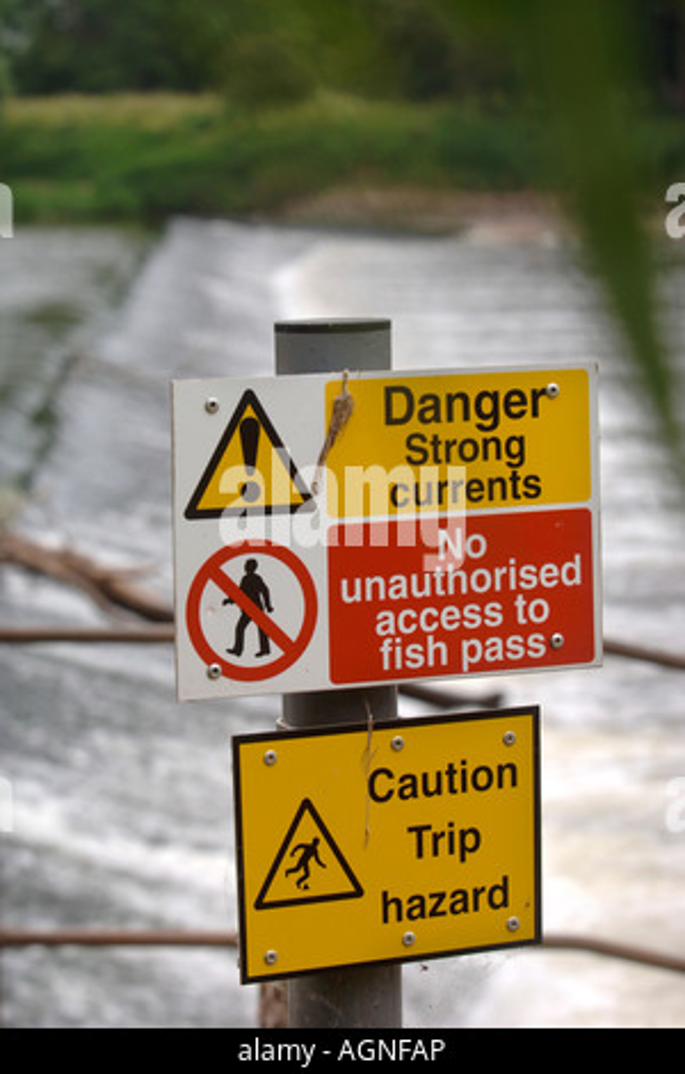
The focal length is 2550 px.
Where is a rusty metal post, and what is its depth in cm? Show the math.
Location: (339, 704)
Edges: (332, 321), (345, 1027)
Size in the image = √((345 - 332)² + (1027 - 321)²) = 706 px
Real size ≈ 51.0 cm
Distance = focal length × real size / size in the image = 2550 × 51.0 / 706 = 184.2 cm
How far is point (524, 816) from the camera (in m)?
1.895
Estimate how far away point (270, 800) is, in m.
1.828
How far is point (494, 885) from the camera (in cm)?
189.6
